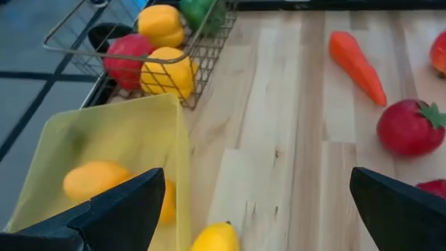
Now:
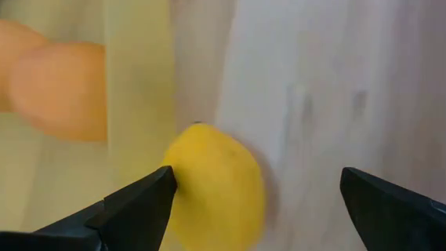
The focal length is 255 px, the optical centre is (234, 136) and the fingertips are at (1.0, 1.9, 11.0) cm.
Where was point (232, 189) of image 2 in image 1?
out of view
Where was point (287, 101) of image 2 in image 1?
[244, 208]
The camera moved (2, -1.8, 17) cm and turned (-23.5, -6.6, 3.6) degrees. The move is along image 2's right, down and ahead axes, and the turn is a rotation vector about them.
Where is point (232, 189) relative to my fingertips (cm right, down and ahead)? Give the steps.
Match in image 1: out of view, so can't triangulate
Estimated depth ≈ 10.9 cm
Right of the camera = (x − centre x) × depth / focal length = (232 − 234) × 10.9 / 255 = -0.1 cm
Down from the camera = (y − centre y) × depth / focal length = (189 − 136) × 10.9 / 255 = 2.3 cm
From the fingertips = (right, down, depth) − fingertips = (-0.1, 2.3, 10.9) − (1.0, 1.9, 11.0) = (-1.1, 0.4, -0.1) cm
Would the fingertips close on that exact spot? yes
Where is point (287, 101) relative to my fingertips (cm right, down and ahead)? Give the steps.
Match in image 1: (244, 208)
Lens distortion: small
Corrected for the turn = (244, 208) rotated by (23.5, 6.6, -3.6) degrees = (275, 100)
Disparity in x = 275 − 287 = -12 px
Pixels from centre = 275 − 234 = 41 px
Depth = (focal length × move right − pixels from centre × move ahead) / disparity = (255 × 2 − 41 × 17) / (-12) = (510 − 697) / (-12) = -187 / (-12) = 15.6 cm
Right of the camera = (x − centre x) × depth / focal length = (287 − 234) × 15.6 / 255 = 3.2 cm
Down from the camera = (y − centre y) × depth / focal length = (101 − 136) × 15.6 / 255 = -2.1 cm
From the fingertips = (right, down, depth) − fingertips = (3.2, -2.1, 15.6) − (1.0, 1.9, 11.0) = (2.2, -4.0, 4.6) cm
Would the fingertips close on that exact spot? no
